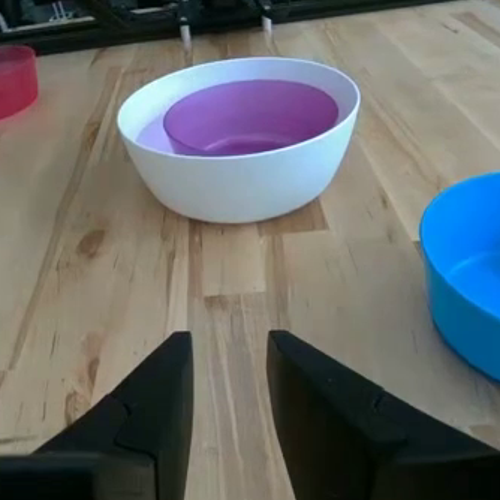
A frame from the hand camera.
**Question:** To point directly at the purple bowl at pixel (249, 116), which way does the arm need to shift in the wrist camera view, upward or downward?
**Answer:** Up

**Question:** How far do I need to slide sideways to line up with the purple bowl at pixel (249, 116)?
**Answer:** Right 4.2 cm

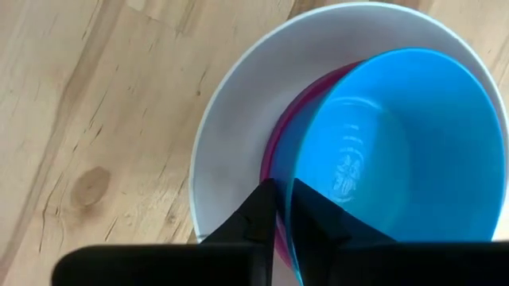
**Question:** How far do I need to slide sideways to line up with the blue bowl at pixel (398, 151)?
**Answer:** Right 7.1 cm

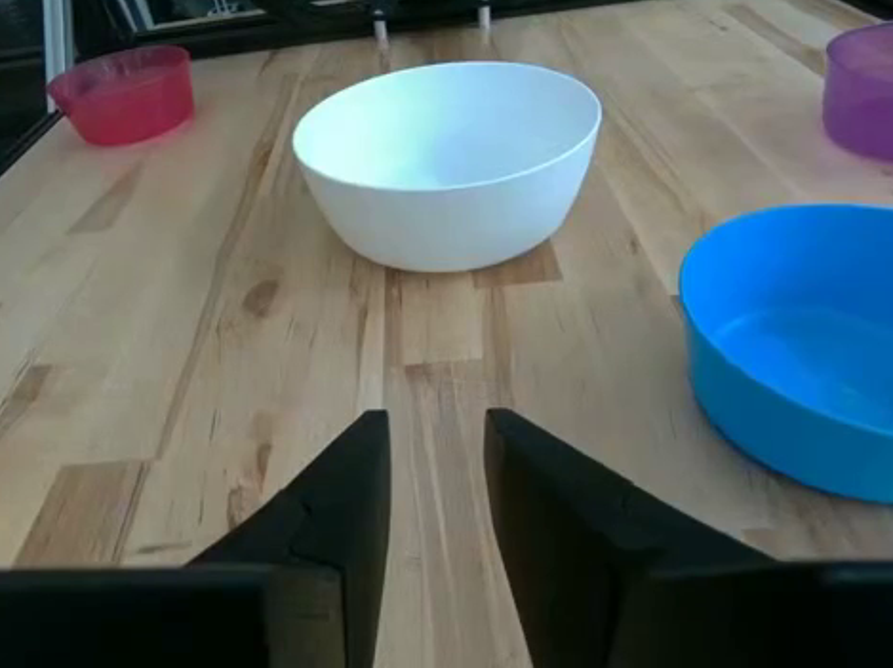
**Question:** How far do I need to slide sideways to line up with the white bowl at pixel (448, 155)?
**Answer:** Right 3.4 cm

